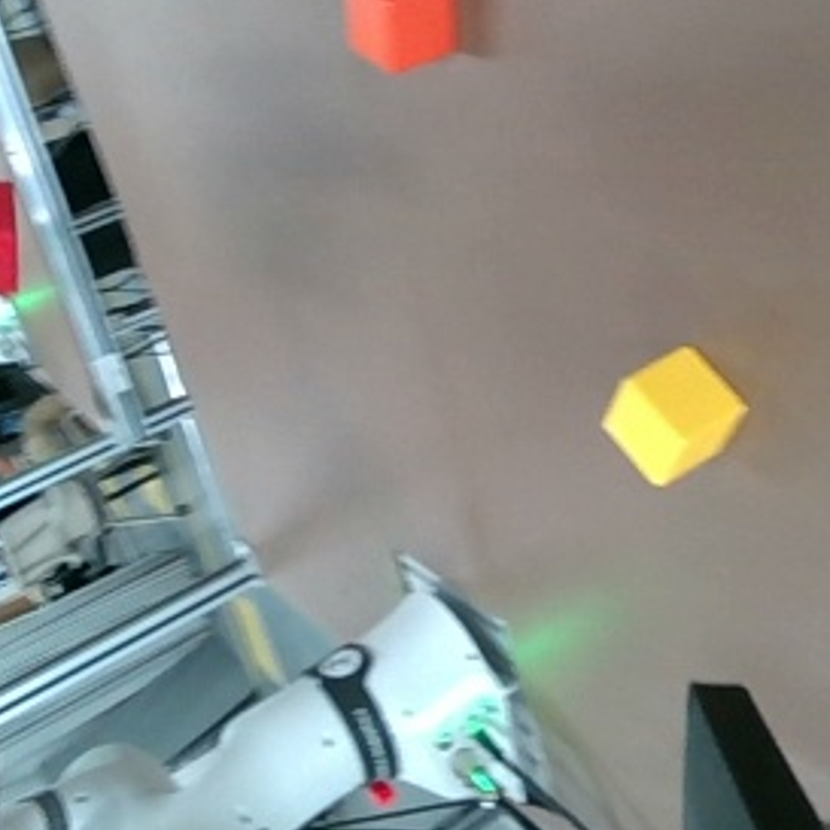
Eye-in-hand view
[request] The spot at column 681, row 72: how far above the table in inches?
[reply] 0.0
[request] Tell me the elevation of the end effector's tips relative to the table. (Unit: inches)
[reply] 14.3
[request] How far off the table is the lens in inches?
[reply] 15.8
